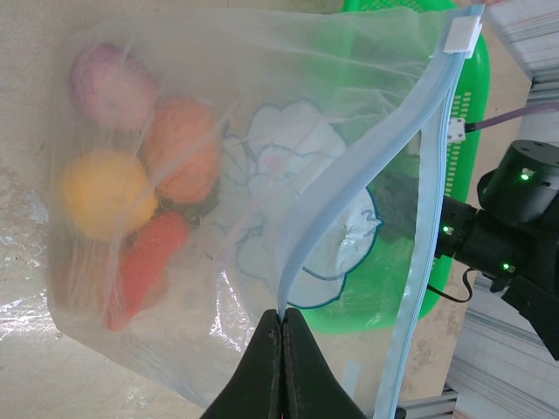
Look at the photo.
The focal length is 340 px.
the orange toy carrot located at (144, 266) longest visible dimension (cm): 12
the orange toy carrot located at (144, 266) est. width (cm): 4
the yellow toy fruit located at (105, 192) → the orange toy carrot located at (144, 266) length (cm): 7
